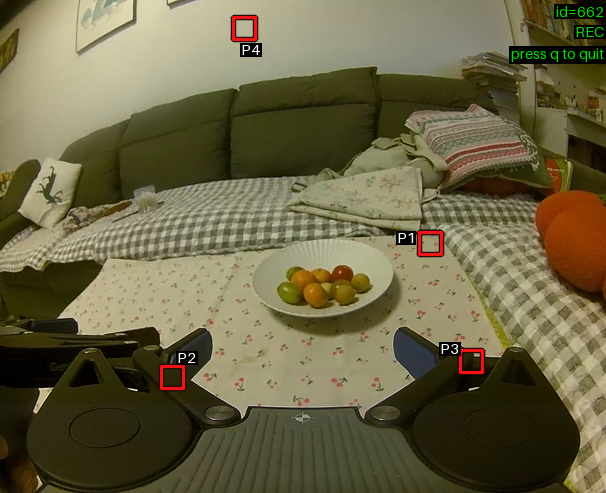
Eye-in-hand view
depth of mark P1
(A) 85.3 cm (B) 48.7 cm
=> (B)
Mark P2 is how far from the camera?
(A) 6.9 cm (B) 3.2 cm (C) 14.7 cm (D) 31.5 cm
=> (A)
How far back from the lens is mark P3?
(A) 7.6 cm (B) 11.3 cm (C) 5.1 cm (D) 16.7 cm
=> (A)
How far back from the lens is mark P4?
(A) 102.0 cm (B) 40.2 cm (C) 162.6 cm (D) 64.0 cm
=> (A)
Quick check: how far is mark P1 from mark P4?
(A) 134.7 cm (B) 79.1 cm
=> (A)
